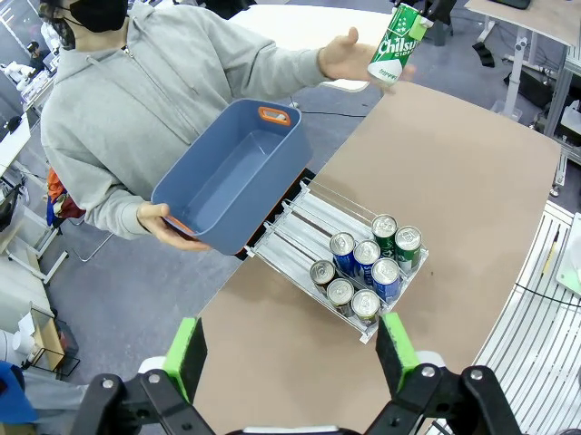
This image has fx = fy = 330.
Estimate how far from the lens the cans at (368, 267) is.
About 0.600 m.
Estimate how far from the lens the blue bin at (231, 177) is.
About 0.719 m.
Estimate how far from the lens pixel (438, 286) is.
About 0.664 m.
Estimate how far from the lens pixel (252, 213) is.
About 0.604 m.
Estimate how far from the lens pixel (320, 156) is.
About 2.153 m.
Estimate how far from the lens pixel (91, 233) is.
About 2.451 m.
depth from camera for pixel (362, 160)
About 0.889 m.
Work out how far pixel (533, 161) is from the camera's viewpoint.
About 0.724 m.
